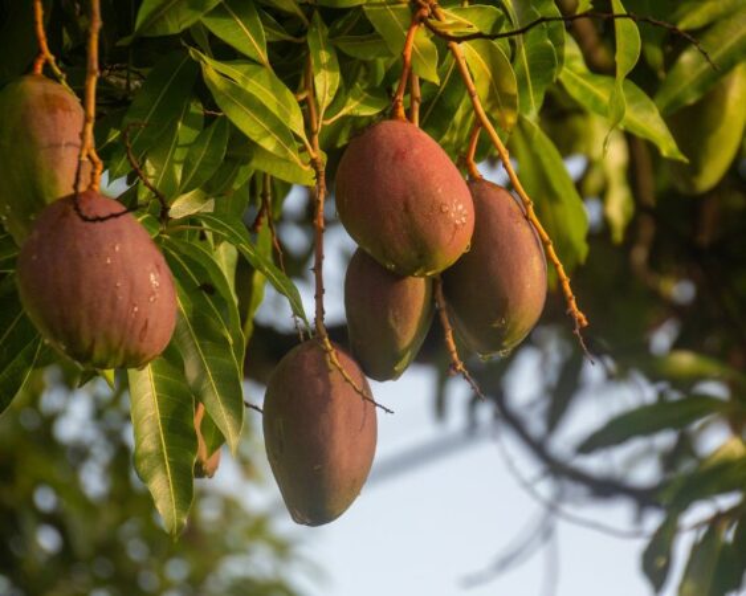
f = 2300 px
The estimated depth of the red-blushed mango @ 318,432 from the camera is 4.6ft.
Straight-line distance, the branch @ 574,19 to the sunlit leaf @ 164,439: 1.2ft.
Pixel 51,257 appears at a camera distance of 4.0ft.
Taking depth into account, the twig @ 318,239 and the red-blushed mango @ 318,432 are 0.4ft apart.
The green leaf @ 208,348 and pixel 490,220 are 0.6ft apart.
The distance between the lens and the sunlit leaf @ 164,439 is 4.8ft.
